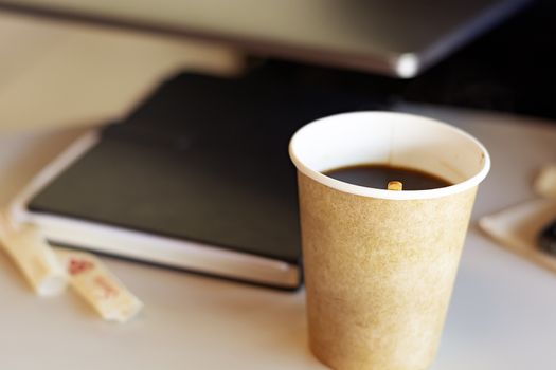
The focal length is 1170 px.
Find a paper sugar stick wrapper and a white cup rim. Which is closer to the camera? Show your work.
Paper sugar stick wrapper: at (99, 285), depth ≈ 59.3 cm
White cup rim: at (382, 191), depth ≈ 47.7 cm
Comparison: 47.7 < 59.3
Closer to the camera: white cup rim
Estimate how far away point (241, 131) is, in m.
0.702
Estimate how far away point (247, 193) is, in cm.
63.9
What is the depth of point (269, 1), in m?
0.668
